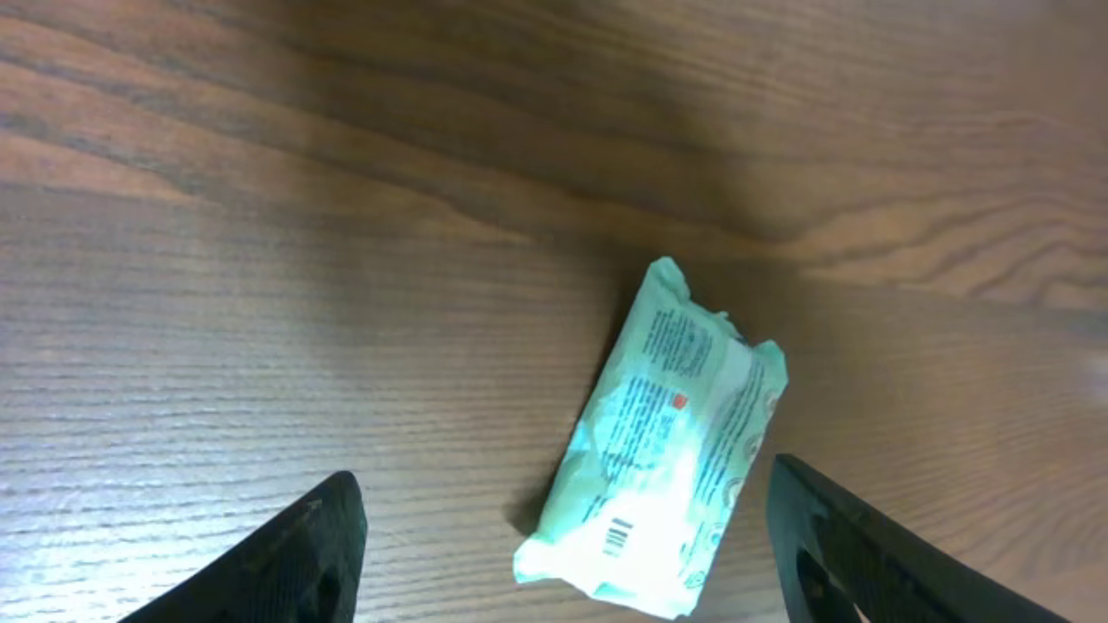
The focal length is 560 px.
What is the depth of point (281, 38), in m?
0.173
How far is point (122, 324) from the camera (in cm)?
15.7
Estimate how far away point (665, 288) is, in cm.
21.3
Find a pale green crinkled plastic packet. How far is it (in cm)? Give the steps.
Position in the image: (679, 409)
Opposite edges: (584, 415), (739, 488)
Span in pixels = √((739 - 584)² + (488 - 415)²) = 171 px
True span ≈ 6.6 cm
Depth = focal length × true span / span in pixels = 560 × 6.6 / 171 = 21.6 cm
